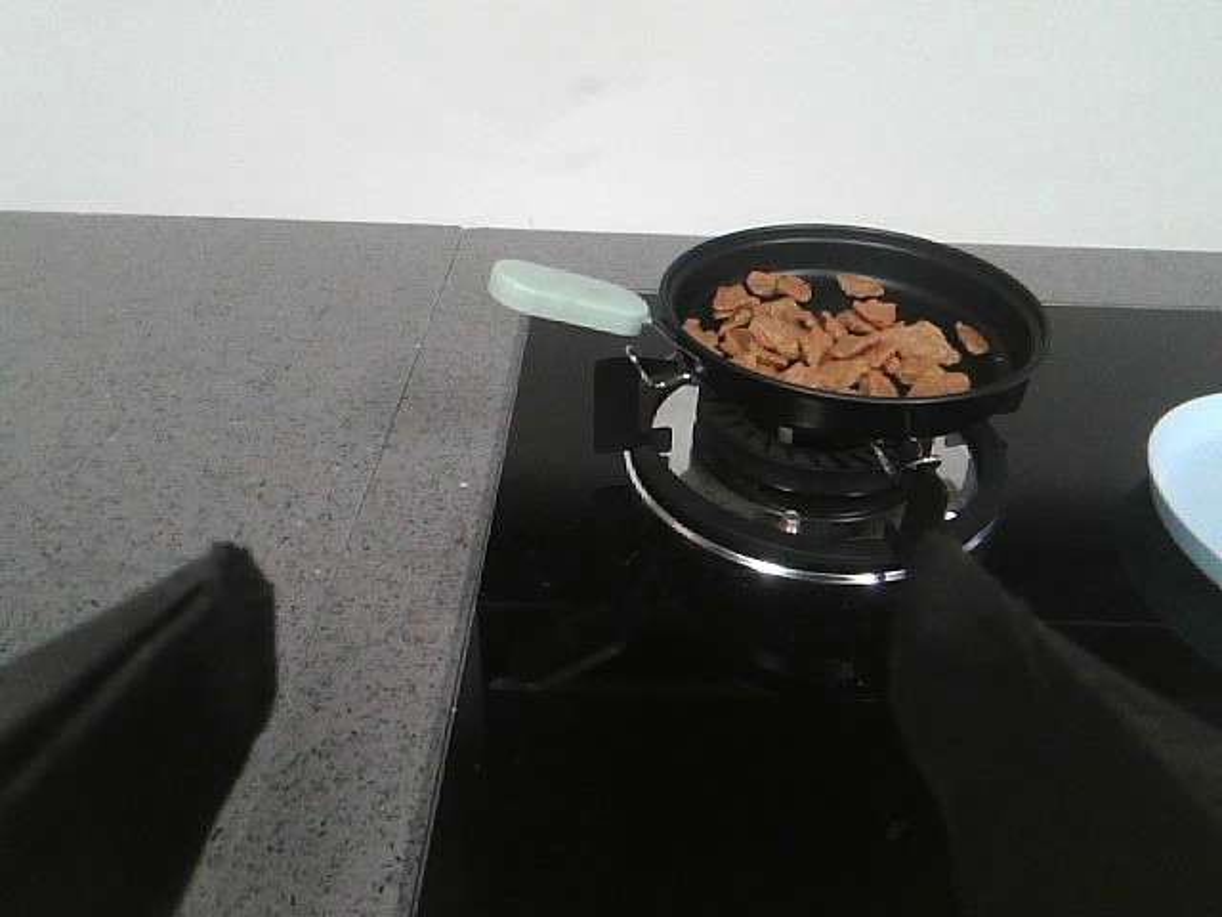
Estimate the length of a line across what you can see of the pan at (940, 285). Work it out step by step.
Real size ≈ 20.8 cm
Edge pixels: (523, 312), (1047, 347)
Apparent size = √((1047 - 523)² + (347 - 312)²) = 525 px
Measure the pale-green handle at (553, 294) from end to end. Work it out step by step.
Real size ≈ 6.2 cm
Edge pixels: (489, 279), (647, 316)
Apparent size = √((647 - 489)² + (316 - 279)²) = 162 px
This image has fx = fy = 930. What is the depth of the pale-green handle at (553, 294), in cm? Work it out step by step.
Depth = focal length × real size / apparent size = 930 × 6.2 / 162 = 35.6 cm
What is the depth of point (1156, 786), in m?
0.07
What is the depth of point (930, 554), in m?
0.11
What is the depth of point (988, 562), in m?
0.40
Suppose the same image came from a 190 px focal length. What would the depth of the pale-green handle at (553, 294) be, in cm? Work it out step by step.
Depth = focal length × real size / apparent size = 190 × 6.2 / 162 = 7.3 cm
